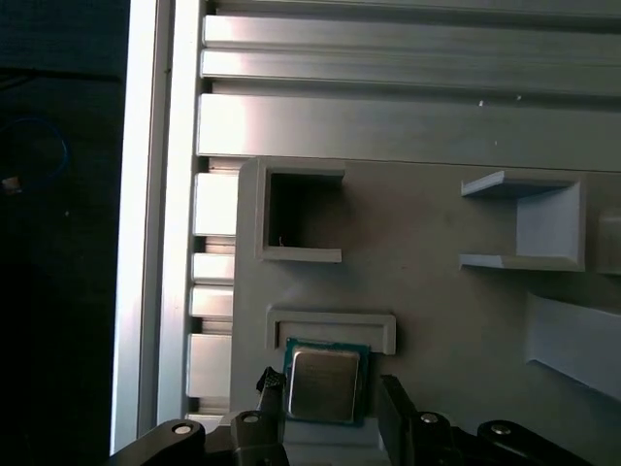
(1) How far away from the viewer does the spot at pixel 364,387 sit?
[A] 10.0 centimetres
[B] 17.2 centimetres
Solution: [B]
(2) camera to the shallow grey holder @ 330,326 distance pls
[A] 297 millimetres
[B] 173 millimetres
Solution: [B]
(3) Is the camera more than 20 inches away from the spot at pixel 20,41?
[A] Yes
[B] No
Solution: [A]
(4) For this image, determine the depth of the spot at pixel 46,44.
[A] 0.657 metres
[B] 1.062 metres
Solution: [B]
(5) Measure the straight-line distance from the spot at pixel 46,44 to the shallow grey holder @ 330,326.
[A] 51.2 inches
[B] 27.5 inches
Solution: [A]
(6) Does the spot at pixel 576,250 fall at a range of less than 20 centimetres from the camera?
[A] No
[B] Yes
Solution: [B]
